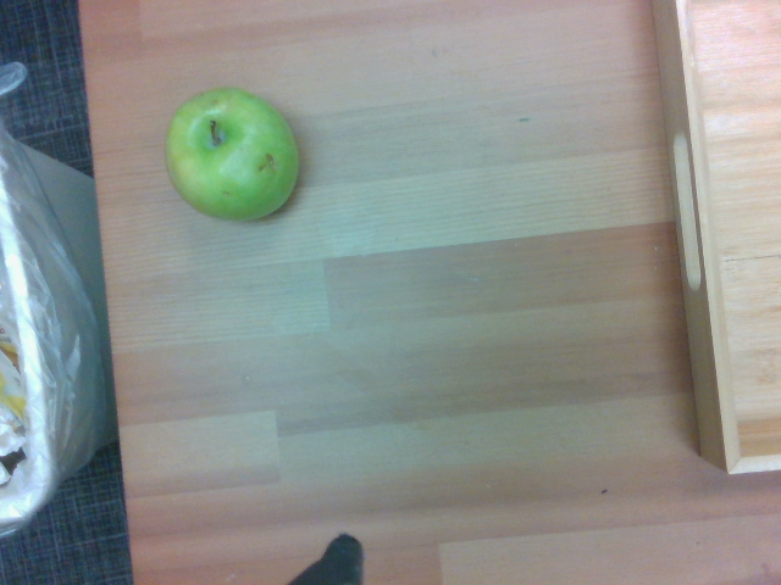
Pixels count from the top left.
Hey, how wide's the yellow-green apple in mm? Answer in JSON. Answer: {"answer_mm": 70}
Tell me the distance from the viewpoint to the light-wood tray. Give it in mm. Answer in JSON. Answer: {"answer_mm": 416}
